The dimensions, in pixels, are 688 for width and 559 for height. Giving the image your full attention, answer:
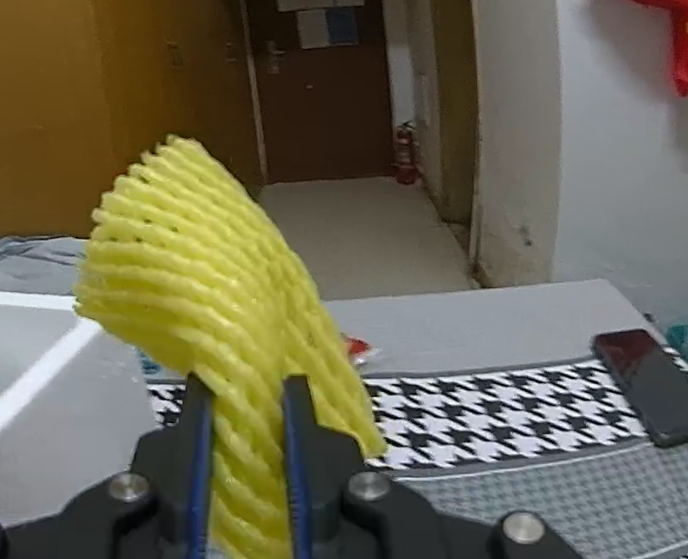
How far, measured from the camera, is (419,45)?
3087 mm

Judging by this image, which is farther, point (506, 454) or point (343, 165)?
point (343, 165)

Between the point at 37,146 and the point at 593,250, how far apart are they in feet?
5.64

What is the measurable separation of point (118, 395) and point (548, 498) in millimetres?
306

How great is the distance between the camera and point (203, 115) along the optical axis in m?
2.35

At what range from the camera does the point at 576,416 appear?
407 millimetres

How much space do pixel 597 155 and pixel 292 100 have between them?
2.85 metres

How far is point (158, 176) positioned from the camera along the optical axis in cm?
13.3

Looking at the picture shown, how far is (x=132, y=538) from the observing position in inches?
2.61

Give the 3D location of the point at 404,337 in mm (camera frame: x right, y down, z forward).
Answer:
(65, 61, 543)

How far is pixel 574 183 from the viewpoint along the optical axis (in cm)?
131.0

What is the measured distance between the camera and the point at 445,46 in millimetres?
2529

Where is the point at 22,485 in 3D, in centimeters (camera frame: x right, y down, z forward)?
(-14.7, 10.2, 19.4)

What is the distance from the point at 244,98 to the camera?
11.066 ft

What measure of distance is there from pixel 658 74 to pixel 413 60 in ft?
8.04

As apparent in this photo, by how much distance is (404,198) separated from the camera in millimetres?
3457

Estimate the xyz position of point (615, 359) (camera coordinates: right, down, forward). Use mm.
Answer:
(273, 79, 453)

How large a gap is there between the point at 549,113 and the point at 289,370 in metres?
1.42

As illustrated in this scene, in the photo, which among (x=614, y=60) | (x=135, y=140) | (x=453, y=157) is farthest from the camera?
(x=453, y=157)

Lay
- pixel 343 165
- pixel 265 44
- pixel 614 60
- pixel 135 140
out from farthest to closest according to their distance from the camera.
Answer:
pixel 343 165 → pixel 265 44 → pixel 135 140 → pixel 614 60

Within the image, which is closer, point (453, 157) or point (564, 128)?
point (564, 128)

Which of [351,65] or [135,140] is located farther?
[351,65]

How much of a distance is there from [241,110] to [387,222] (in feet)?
4.00
